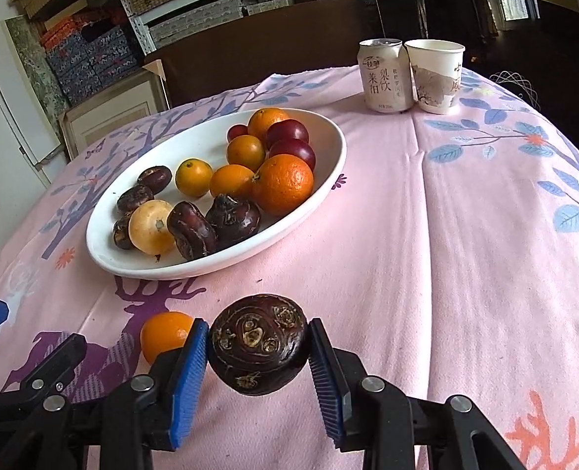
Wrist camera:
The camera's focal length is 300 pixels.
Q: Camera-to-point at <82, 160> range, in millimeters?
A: 547 mm
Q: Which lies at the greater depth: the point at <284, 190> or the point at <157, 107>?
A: The point at <157, 107>
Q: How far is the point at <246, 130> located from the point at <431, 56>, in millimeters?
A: 227 mm
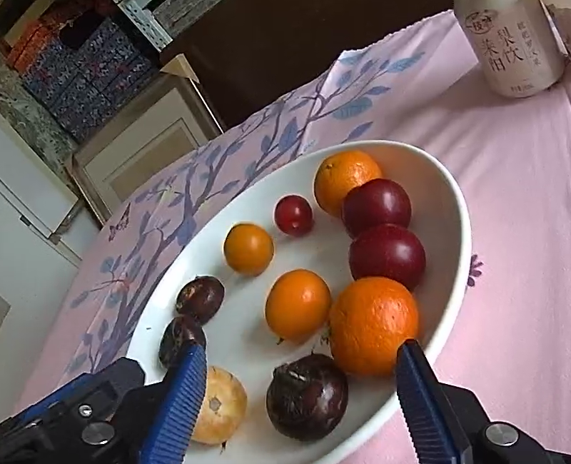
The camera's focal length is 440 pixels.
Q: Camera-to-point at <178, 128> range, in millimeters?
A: 1237 mm
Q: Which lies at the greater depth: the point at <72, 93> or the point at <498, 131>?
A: The point at <72, 93>
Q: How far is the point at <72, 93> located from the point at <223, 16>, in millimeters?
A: 694 mm
